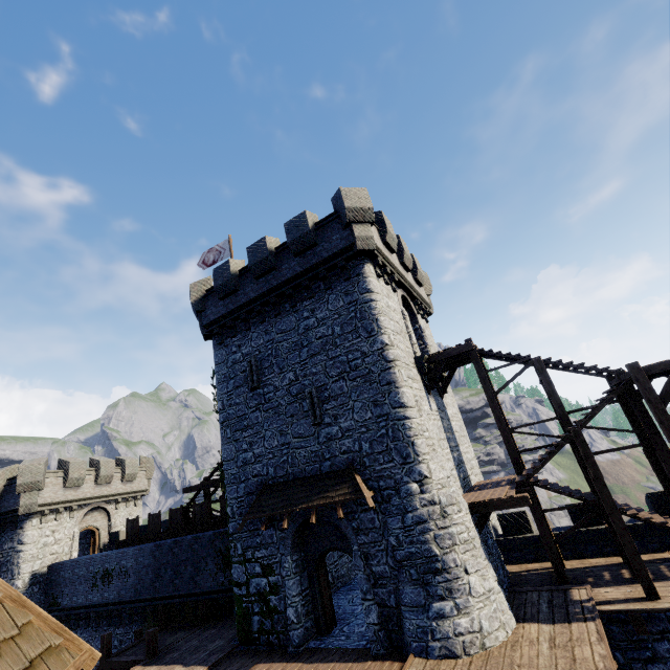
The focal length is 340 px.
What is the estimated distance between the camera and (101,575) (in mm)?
20516

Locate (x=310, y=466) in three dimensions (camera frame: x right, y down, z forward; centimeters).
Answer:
(-101, 539, 1374)

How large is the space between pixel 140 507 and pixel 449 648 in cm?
3100

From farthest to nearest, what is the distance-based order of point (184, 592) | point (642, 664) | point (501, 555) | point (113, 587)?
point (113, 587) → point (184, 592) → point (501, 555) → point (642, 664)

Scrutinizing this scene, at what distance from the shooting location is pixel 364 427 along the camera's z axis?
1293 centimetres

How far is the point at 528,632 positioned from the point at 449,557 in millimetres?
2770

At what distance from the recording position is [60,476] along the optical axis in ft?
81.0

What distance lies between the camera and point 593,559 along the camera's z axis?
1381cm

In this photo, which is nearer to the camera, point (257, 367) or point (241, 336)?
point (257, 367)

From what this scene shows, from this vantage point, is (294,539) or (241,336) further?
(241,336)

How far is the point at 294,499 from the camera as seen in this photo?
43.3 ft

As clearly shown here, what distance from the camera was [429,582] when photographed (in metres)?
10.5

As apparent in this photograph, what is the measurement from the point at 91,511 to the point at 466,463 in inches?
1150

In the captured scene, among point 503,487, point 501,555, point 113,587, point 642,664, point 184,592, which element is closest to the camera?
point 642,664

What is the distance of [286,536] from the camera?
1348cm

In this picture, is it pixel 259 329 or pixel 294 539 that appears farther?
pixel 259 329

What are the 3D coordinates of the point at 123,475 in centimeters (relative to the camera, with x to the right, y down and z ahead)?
(-1862, 1237, 2942)

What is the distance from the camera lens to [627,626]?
9.97 m

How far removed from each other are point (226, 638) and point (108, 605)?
10642 mm

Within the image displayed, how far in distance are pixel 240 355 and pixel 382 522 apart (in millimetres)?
10174

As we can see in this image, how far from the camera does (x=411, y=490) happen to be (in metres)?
11.5

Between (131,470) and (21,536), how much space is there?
27.2 ft

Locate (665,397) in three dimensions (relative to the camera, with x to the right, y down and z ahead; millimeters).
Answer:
(10499, 1980, 10648)
